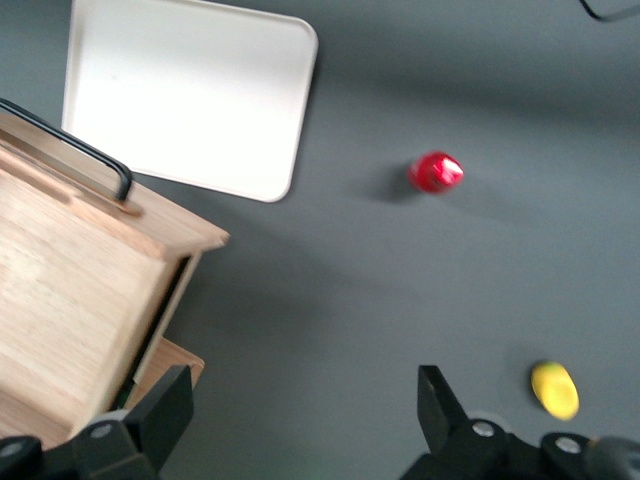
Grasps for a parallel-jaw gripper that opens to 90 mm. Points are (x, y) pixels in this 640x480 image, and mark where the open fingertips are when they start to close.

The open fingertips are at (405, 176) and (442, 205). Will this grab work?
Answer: No

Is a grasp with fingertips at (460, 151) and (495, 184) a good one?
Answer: No

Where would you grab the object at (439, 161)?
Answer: [[434, 133], [440, 206]]

